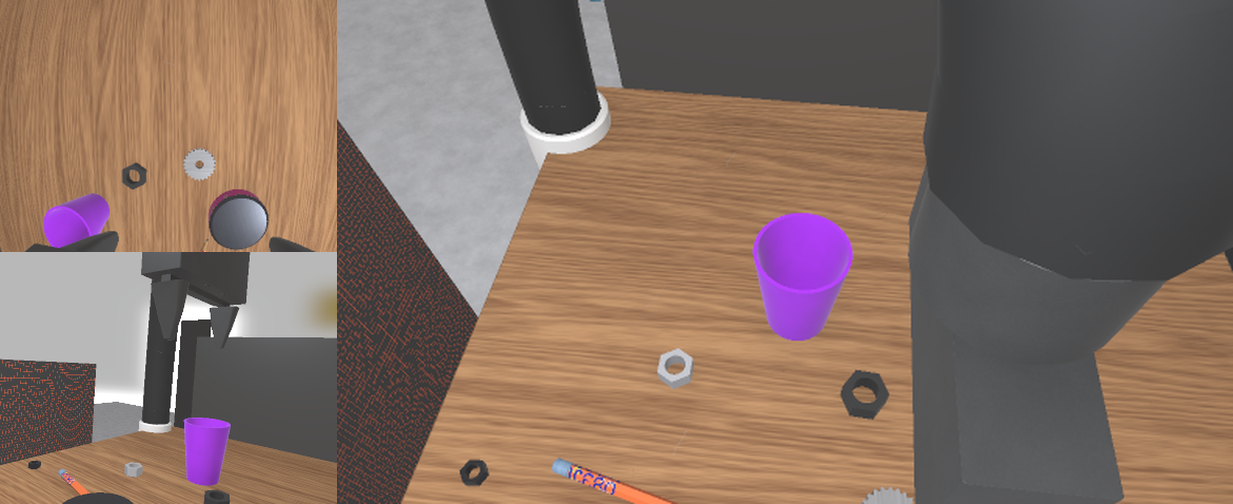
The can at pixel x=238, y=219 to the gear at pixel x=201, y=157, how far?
99 millimeters
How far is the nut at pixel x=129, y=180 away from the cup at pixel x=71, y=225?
115 millimeters
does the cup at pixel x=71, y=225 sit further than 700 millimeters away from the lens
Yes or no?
no
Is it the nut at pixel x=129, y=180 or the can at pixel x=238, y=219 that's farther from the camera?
the nut
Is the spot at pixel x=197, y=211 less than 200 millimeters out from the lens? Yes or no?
no
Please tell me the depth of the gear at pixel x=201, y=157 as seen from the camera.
311 millimeters
